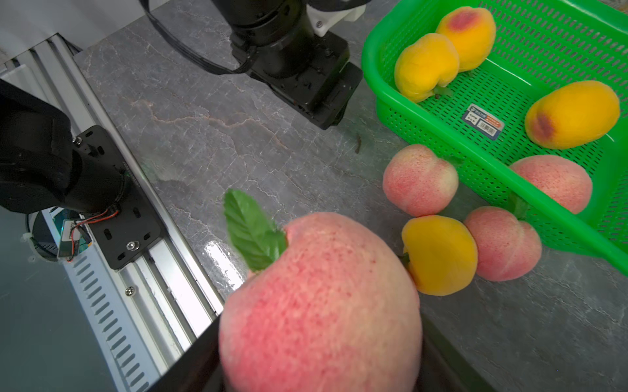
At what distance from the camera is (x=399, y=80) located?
307 mm

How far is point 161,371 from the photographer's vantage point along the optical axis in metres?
0.251

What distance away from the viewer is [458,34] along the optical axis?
0.960ft

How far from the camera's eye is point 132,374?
251mm

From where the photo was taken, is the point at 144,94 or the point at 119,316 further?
the point at 144,94

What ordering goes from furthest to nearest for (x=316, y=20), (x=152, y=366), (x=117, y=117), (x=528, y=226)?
1. (x=117, y=117)
2. (x=152, y=366)
3. (x=528, y=226)
4. (x=316, y=20)

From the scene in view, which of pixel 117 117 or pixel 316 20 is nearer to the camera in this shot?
pixel 316 20

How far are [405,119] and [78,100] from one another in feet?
1.715

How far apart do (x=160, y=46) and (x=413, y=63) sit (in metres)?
0.440

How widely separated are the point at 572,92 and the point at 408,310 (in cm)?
36.2

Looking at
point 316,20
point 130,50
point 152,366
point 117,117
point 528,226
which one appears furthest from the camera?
point 130,50

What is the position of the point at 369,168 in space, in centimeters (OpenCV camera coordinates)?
(7.5, -3.2, 32.1)

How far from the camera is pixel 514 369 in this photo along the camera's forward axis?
24.6cm

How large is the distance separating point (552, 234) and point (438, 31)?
0.911ft

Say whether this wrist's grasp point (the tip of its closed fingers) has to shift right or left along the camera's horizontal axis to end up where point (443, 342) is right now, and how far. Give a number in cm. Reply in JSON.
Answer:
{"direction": "right", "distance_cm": 4.2}

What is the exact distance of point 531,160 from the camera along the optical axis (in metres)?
0.256

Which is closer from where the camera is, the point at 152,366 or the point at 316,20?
the point at 316,20

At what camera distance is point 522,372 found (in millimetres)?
245

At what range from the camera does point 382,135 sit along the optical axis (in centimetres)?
33.6

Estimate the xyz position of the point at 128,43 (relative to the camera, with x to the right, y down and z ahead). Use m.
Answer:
(-0.353, -0.256, 0.408)

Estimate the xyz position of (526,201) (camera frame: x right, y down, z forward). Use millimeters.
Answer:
(211, 10, 223)

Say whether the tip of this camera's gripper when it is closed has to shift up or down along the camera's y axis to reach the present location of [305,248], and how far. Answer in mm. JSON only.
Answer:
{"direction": "up", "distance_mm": 34}

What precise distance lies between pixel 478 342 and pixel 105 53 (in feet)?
2.343

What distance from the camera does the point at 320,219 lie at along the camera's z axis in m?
0.079

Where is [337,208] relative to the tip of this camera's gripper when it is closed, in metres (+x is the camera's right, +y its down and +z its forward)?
(0.027, -0.028, 0.210)

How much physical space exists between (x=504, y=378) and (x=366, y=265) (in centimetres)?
31.4

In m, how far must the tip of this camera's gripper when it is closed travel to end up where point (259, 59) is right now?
0.173
